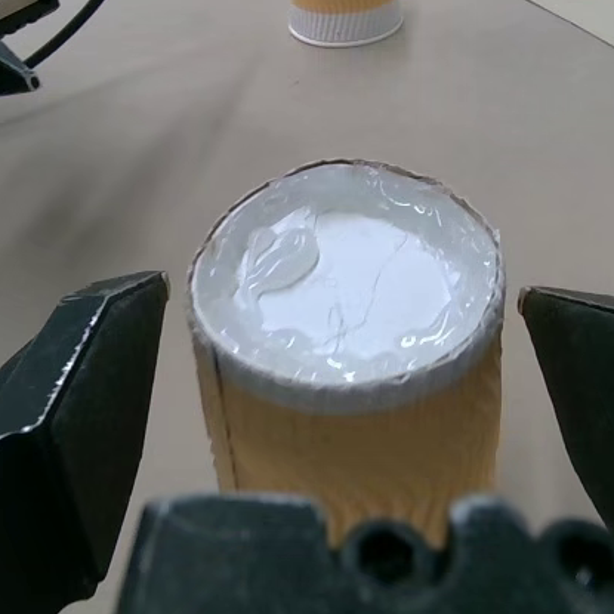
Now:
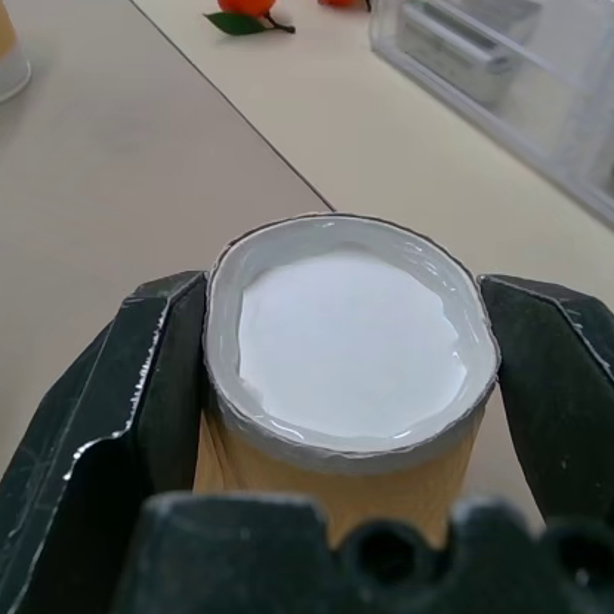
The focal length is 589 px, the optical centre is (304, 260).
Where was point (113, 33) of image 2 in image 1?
out of view
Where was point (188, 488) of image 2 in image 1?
on the gripper
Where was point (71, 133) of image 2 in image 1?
[453, 55]
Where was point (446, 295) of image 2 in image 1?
moved
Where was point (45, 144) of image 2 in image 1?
[434, 63]
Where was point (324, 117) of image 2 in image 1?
out of view
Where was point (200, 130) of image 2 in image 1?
[561, 51]
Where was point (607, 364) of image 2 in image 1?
on the gripper
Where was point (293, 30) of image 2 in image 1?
out of view
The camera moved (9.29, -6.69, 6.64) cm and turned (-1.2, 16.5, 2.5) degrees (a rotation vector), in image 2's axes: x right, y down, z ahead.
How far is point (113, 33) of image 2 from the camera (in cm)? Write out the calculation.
In image 1: out of view, so can't triangulate
Depth by eye ≈ 35.7 cm
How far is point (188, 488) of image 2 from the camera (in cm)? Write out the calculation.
In image 1: it moves with the camera, so can't triangulate
Depth by eye ≈ 7.5 cm
